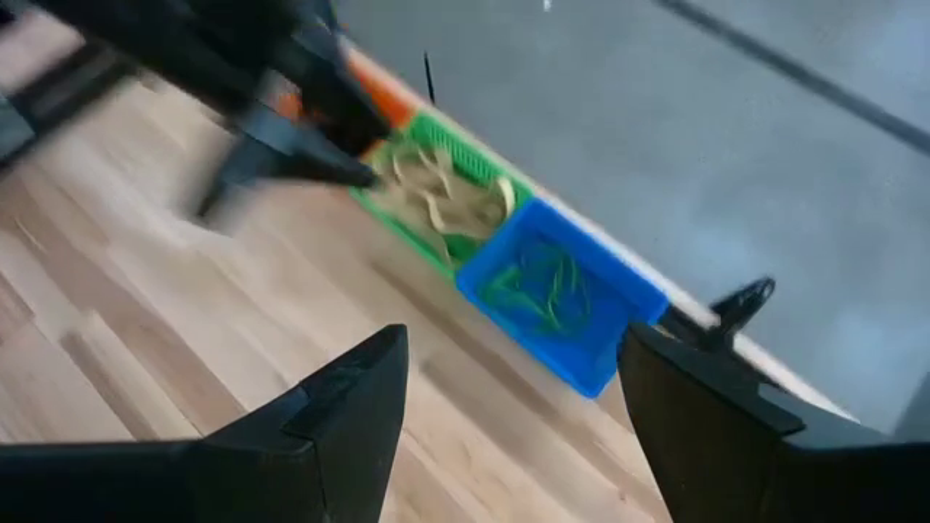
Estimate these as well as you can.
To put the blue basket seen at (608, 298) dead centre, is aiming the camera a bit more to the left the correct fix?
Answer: No
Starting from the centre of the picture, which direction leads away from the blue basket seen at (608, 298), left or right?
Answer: Left
